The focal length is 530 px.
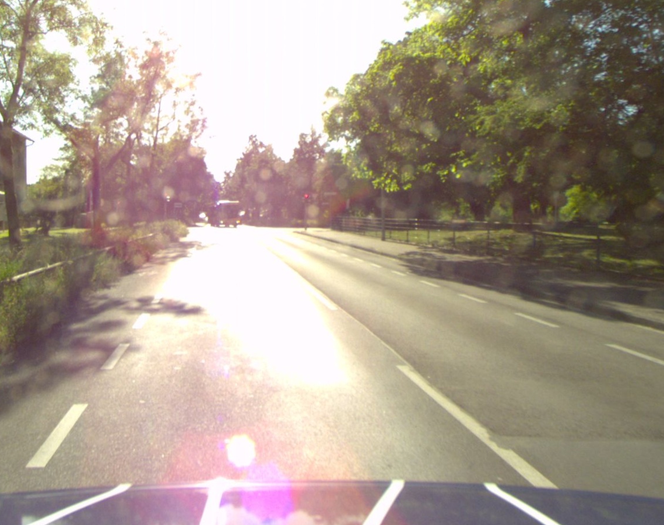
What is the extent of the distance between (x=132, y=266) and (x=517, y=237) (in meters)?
15.1

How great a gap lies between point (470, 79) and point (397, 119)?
197 inches

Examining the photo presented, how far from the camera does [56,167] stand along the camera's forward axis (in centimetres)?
6544

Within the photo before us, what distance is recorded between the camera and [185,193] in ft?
241

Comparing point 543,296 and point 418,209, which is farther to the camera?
point 418,209

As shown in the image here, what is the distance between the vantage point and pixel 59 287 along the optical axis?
803 centimetres

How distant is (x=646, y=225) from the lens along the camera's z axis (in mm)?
15223

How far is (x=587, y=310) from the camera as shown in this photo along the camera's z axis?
10.2 metres

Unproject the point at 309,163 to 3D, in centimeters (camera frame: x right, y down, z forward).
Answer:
(-407, -1465, 7815)

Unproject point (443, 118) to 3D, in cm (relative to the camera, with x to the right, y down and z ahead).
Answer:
(352, -490, 1877)

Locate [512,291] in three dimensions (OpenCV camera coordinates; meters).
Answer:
(3.55, 0.54, 12.31)

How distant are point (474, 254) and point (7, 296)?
51.6 feet

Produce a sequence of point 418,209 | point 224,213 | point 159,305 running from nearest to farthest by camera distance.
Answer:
point 159,305 < point 418,209 < point 224,213

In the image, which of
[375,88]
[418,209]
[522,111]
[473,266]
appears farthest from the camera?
[418,209]

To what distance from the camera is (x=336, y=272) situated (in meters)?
14.9

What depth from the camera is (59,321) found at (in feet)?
23.9

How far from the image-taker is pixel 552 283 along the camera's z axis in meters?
13.3

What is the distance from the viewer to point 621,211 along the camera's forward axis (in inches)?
576

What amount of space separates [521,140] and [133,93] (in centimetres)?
1405

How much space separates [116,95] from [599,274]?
16891mm

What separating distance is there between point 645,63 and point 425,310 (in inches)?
337

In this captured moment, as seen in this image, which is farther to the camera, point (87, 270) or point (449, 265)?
point (449, 265)

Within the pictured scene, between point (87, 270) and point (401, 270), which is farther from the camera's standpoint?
point (401, 270)
